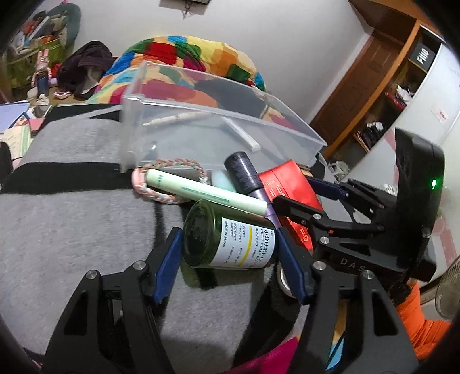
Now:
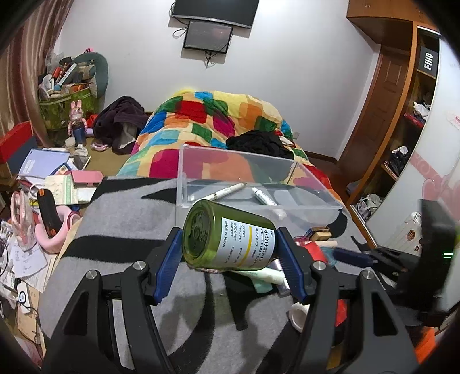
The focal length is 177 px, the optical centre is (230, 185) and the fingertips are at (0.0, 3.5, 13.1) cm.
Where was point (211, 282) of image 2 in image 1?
[163, 216]
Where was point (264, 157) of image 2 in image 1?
[237, 85]
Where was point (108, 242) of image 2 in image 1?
[42, 170]
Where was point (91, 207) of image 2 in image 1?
[36, 138]
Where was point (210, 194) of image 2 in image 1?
[171, 116]
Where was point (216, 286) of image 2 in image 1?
[169, 223]
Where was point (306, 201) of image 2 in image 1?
[282, 137]
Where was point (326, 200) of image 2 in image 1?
[307, 135]
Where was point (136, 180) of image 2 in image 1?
[87, 106]
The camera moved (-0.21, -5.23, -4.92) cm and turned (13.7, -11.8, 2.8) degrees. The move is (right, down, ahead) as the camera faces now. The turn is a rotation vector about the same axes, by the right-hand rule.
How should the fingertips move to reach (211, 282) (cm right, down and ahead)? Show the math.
Same point in image 1: (163, 216)
Lens distortion: too large to triangulate
Estimated depth ≈ 18.2 cm
Right of the camera ≈ -2.2 cm
Down from the camera ≈ 11.1 cm
Offset = (right, down, depth) - fingertips = (-2.2, 11.1, 18.2) - (0.0, 3.5, 13.1) = (-2.2, 7.6, 5.1) cm
Between the fingers? no
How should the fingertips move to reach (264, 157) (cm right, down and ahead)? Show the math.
Same point in image 1: (237, 85)
Lens distortion: too large to triangulate
Estimated depth ≈ 34.5 cm
Right of the camera ≈ 6.8 cm
Down from the camera ≈ -5.7 cm
Offset = (right, down, depth) - fingertips = (6.8, -5.7, 34.5) - (0.0, 3.5, 13.1) = (6.8, -9.2, 21.4) cm
Between the fingers? no
